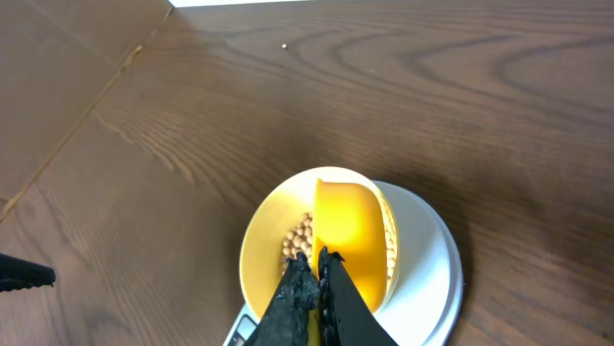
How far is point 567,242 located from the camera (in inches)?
8.59

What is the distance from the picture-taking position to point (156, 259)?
40.3 cm

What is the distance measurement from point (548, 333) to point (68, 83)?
0.907 meters

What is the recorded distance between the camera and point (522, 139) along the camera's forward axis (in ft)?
0.865

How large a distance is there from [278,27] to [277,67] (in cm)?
9.9

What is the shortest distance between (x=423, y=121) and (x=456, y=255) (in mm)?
140

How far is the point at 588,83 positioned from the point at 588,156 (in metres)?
0.070

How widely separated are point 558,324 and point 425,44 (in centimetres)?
29.0

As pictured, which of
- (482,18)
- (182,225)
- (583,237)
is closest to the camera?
(583,237)

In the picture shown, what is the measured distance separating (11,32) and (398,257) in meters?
0.832

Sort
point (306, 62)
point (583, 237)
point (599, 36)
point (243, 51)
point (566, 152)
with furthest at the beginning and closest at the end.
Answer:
point (243, 51) > point (306, 62) > point (599, 36) > point (566, 152) > point (583, 237)

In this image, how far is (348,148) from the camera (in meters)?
0.342

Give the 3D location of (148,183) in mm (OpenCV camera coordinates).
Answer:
(-245, 16, 491)

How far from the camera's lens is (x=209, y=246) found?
370 millimetres

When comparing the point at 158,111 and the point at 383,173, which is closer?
the point at 383,173

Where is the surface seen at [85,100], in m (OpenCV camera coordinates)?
(-0.520, -0.170, 0.739)

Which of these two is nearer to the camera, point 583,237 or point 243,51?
point 583,237

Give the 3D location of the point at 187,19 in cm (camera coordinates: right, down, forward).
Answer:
(-28.0, -35.9, 73.5)

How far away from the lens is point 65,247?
0.519 m

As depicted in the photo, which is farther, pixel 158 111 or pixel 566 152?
pixel 158 111

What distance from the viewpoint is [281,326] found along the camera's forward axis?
6.5 cm

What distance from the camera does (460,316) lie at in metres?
0.227

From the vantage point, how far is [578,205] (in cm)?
22.5
